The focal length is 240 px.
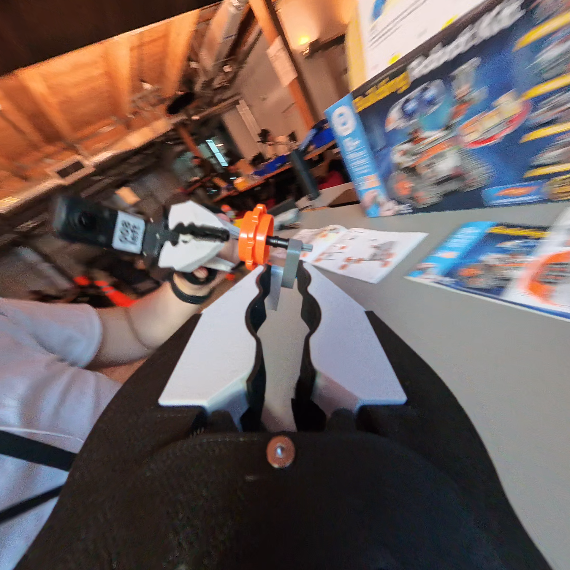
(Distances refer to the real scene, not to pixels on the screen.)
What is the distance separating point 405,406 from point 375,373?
0.036 ft

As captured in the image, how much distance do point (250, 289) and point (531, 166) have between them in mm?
377

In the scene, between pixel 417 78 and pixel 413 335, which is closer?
pixel 413 335

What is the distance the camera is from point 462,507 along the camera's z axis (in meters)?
0.043

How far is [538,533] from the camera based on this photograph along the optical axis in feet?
0.405

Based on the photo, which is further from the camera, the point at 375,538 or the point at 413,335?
the point at 413,335

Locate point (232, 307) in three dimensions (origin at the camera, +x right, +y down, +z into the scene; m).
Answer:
(-0.021, 0.009, 0.097)

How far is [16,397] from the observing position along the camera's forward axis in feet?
0.806

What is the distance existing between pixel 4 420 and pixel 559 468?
43.4 cm

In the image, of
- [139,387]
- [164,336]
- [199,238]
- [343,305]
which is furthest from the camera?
[164,336]

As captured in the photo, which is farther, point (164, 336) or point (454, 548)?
point (164, 336)

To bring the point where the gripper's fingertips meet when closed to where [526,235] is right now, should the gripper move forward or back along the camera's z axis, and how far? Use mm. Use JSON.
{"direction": "forward", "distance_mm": 116}

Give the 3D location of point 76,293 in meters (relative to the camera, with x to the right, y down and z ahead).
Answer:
(-3.774, 0.148, 4.327)

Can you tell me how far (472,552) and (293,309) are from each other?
362 mm

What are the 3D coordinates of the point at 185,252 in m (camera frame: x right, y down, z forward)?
(-0.084, -0.028, 0.201)

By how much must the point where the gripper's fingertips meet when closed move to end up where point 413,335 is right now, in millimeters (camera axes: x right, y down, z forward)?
(135, 66, 96)

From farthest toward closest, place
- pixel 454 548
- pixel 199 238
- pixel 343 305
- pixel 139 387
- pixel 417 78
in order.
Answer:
1. pixel 417 78
2. pixel 199 238
3. pixel 343 305
4. pixel 139 387
5. pixel 454 548

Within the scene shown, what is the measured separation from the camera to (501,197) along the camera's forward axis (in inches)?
12.72

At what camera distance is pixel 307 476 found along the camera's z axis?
0.153 ft

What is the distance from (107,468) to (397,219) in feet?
1.657

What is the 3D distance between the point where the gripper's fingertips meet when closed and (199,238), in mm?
80

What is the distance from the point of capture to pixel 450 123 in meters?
0.308

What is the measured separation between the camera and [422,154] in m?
0.357

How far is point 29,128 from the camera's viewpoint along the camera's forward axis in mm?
4376

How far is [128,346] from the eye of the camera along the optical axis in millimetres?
408

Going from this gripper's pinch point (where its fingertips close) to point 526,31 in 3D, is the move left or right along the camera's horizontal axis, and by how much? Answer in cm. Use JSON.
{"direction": "right", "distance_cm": 22.6}

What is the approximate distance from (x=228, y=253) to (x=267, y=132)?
401.4cm
